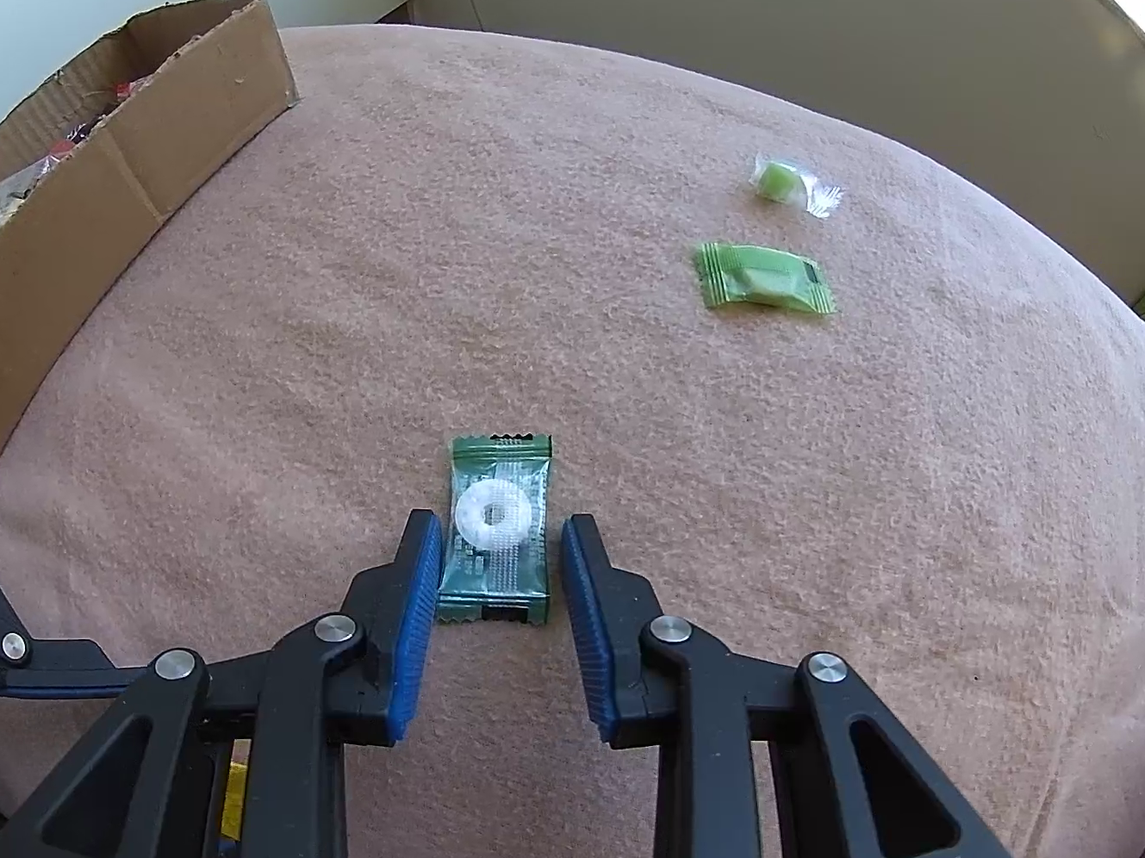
the light green wrapped candy at [764, 279] ↔ the cardboard box at [88, 195] distance:
23.9 centimeters.
viewer distance to the dark green mint packet:
12.0 centimeters.
estimated width of the dark green mint packet:
2.2 centimeters.
